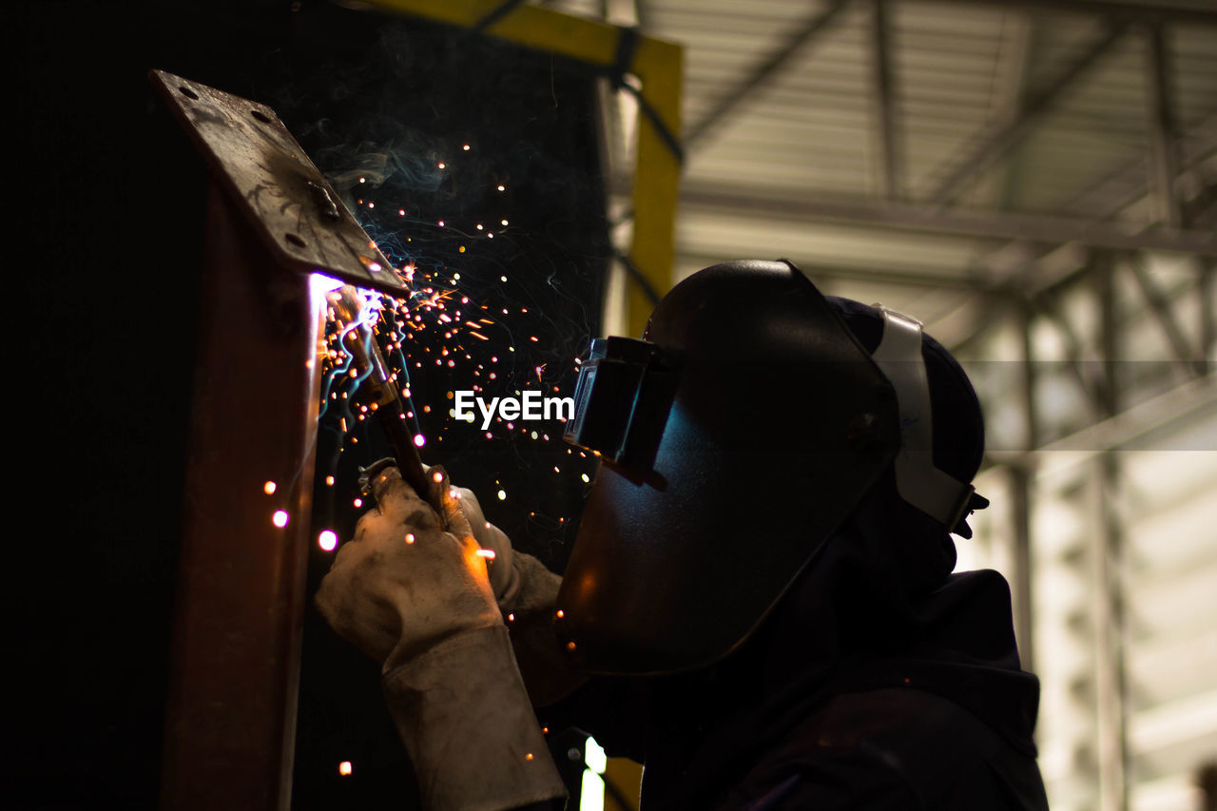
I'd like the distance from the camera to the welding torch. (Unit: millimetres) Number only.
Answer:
1117
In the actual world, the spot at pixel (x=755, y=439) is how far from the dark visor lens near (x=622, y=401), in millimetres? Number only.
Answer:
98
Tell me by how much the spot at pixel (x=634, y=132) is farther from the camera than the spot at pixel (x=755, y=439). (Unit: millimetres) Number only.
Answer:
233
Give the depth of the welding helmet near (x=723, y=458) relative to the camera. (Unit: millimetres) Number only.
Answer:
1143
